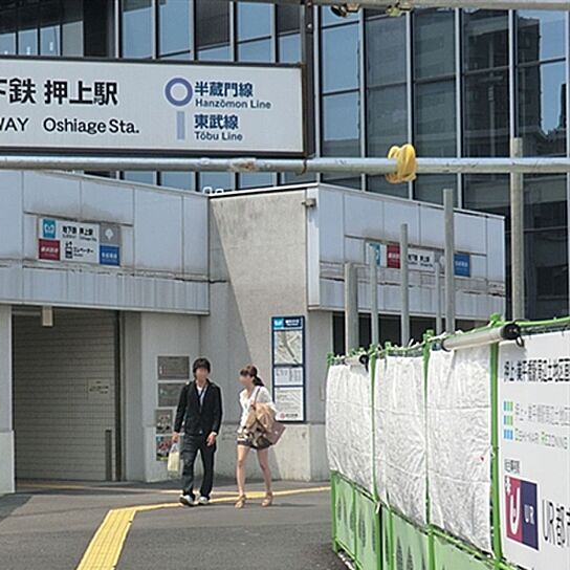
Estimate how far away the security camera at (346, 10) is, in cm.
977.3
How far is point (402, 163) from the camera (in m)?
10.031
